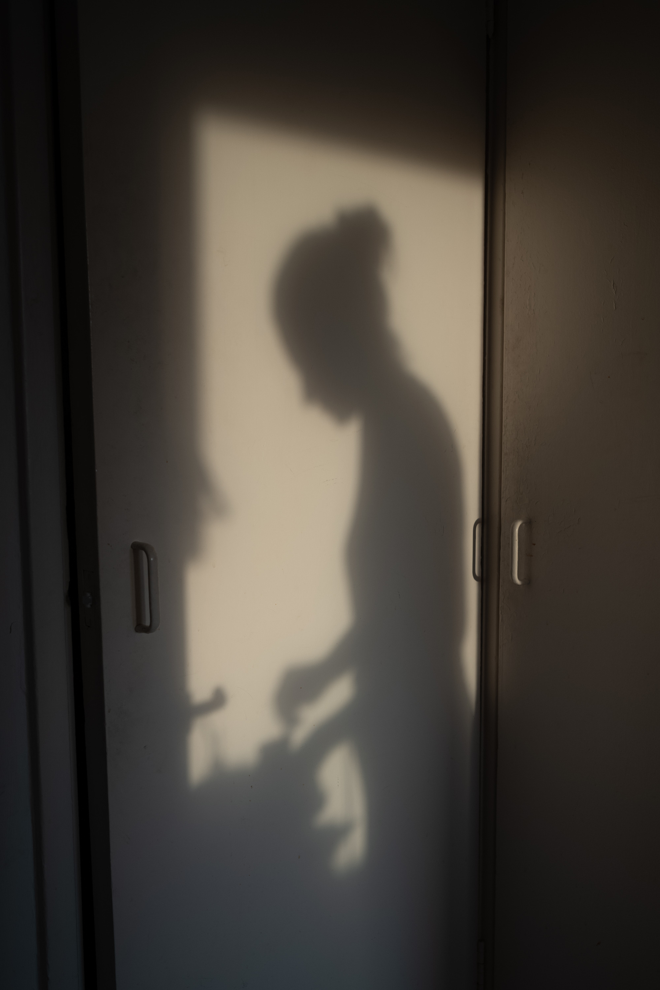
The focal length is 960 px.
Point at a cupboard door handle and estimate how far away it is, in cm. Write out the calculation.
Pixel: (149, 583)
Edges: (143, 543), (150, 631)
Size in pixels = √((150 - 143)² + (631 - 543)²) = 88 px
True size ≈ 11.8 cm
Depth = focal length · true size / size in pixels = 960 · 11.8 / 88 = 128.7 cm
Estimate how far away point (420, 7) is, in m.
1.495
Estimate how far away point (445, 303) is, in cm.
156.3
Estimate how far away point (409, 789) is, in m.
1.582
